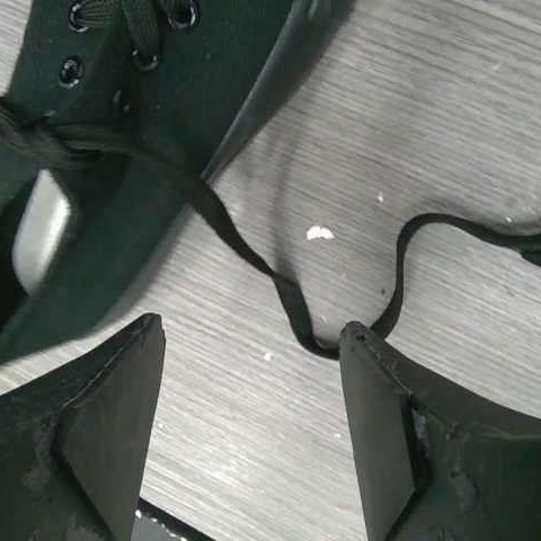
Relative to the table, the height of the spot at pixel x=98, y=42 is 1.7 in.
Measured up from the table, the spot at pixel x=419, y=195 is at 0.0 in.
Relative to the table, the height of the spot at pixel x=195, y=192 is 1.3 in.
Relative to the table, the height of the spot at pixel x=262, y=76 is 1.2 in.
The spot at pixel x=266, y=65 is 1.2 in above the table.
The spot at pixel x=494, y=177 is 0.0 in above the table.
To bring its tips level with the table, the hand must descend 2.3 in.
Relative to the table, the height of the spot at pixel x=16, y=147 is 2.1 in.
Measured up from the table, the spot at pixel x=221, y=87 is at 1.3 in.
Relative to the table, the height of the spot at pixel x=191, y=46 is 1.4 in.
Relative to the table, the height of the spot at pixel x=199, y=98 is 1.4 in.
